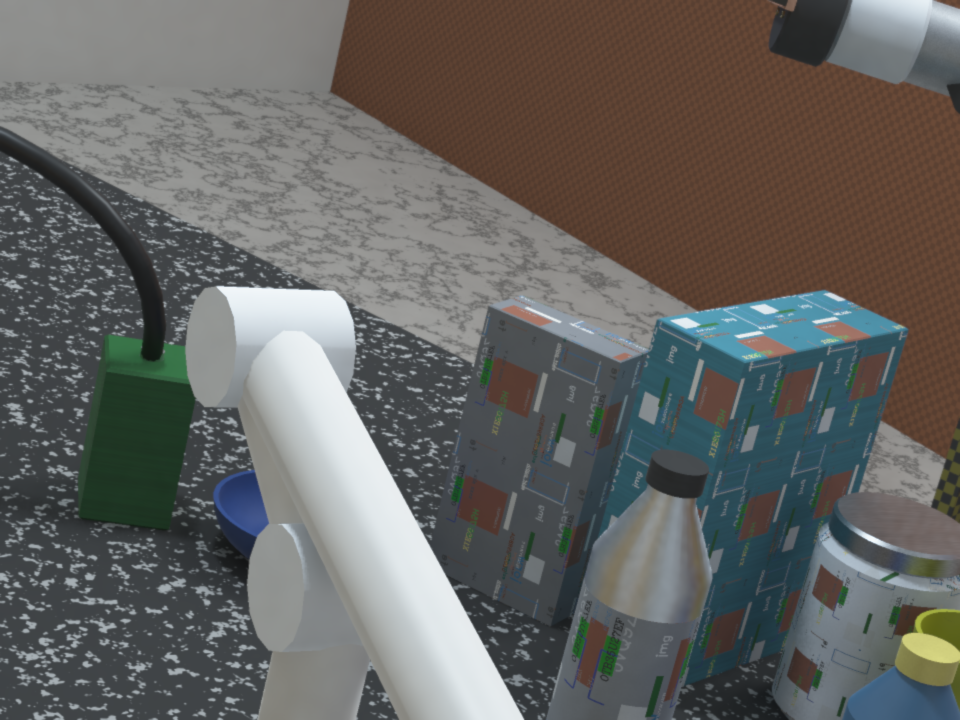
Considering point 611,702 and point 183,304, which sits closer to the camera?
point 611,702

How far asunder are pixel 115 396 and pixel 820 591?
420 millimetres

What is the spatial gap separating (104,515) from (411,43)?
3983 millimetres

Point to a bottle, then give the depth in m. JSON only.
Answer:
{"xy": [639, 603], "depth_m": 1.238}

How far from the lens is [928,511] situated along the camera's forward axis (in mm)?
1425

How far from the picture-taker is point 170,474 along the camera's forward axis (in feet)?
4.77

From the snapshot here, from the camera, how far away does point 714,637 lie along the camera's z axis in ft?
4.71

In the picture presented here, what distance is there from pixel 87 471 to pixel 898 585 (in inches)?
18.61

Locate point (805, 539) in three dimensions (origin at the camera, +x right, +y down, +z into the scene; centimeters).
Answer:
(19.5, 10.7, 147.1)

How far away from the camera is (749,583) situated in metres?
1.44

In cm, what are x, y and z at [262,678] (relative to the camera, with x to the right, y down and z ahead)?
(-11.7, 17.2, 132.7)

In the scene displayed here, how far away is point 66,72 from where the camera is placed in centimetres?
516.5

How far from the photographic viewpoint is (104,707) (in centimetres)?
126.0

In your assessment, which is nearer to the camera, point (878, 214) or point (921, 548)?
point (921, 548)

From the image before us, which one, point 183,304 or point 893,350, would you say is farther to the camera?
point 183,304

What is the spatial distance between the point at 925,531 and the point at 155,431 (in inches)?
17.65

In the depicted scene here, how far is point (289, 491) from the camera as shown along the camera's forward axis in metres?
1.05

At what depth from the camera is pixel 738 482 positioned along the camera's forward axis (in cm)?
138.3
